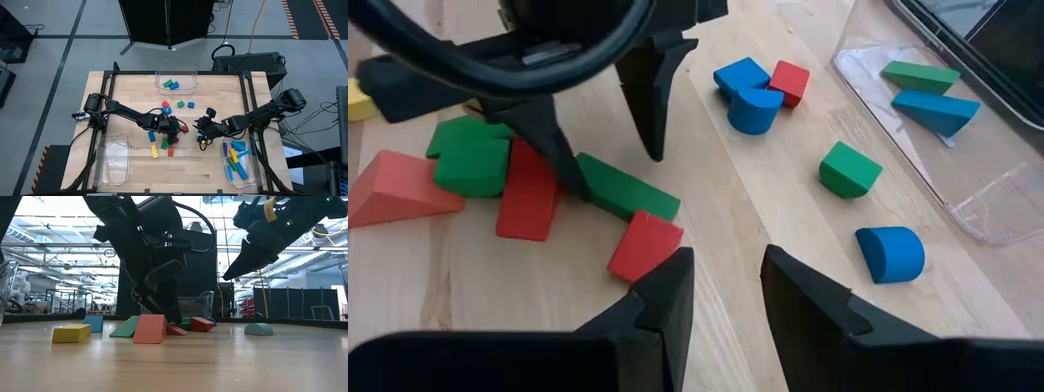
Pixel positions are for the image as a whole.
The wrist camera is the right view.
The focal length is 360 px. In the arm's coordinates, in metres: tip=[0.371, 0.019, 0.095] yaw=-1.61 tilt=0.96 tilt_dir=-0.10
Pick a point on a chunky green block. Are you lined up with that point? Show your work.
Chunky green block: at (469, 160)
Going straight down, the gripper lands at: (700, 337)
Gap right in the image ≈ -0.142 m
Gap up in the image ≈ 0.088 m
Image right, in the arm's axes = (cos(yaw), sin(yaw)) = (cos(-1.61), sin(-1.61)) = (-0.039, -0.999)
Image up, in the arm's axes = (-sin(yaw), cos(yaw)) = (0.999, -0.039)
Move = gap right × image right + gap up × image up = -0.142 × (-0.039, -0.999) + 0.088 × (0.999, -0.039) = (0.093, 0.138) m
Goal = tip + move = (0.371, 0.019) + (0.093, 0.138) = (0.464, 0.157) m
Distance to move = √(0.093² + 0.138²) = 0.166 m
Lined up (within 0.02 m)? 0.166 ≥ 0.02, so no
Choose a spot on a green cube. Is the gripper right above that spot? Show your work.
Green cube: at (850, 170)
Going straight down, the gripper lands at: (700, 337)
Gap right in the image ≈ 0.106 m
Gap up in the image ≈ 0.112 m
Image right, in the arm's axes = (cos(yaw), sin(yaw)) = (cos(-1.61), sin(-1.61)) = (-0.039, -0.999)
Image up, in the arm's axes = (-sin(yaw), cos(yaw)) = (0.999, -0.039)
Move = gap right × image right + gap up × image up = 0.106 × (-0.039, -0.999) + 0.112 × (0.999, -0.039) = (0.108, -0.110) m
Goal = tip + move = (0.371, 0.019) + (0.108, -0.110) = (0.479, -0.091) m
Distance to move = √(0.108² + (-0.110)²) = 0.154 m
Lined up (within 0.02 m)? 0.154 ≥ 0.02, so no
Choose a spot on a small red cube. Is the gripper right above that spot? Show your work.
Small red cube: at (788, 81)
Going straight down, the gripper lands at: (700, 337)
Gap right in the image ≈ 0.071 m
Gap up in the image ≈ 0.201 m
Image right, in the arm's axes = (cos(yaw), sin(yaw)) = (cos(-1.61), sin(-1.61)) = (-0.039, -0.999)
Image up, in the arm's axes = (-sin(yaw), cos(yaw)) = (0.999, -0.039)
Move = gap right × image right + gap up × image up = 0.071 × (-0.039, -0.999) + 0.201 × (0.999, -0.039) = (0.198, -0.079) m
Goal = tip + move = (0.371, 0.019) + (0.198, -0.079) = (0.569, -0.060) m
Distance to move = √(0.198² + (-0.079)²) = 0.213 m
Lined up (within 0.02 m)? 0.213 ≥ 0.02, so no
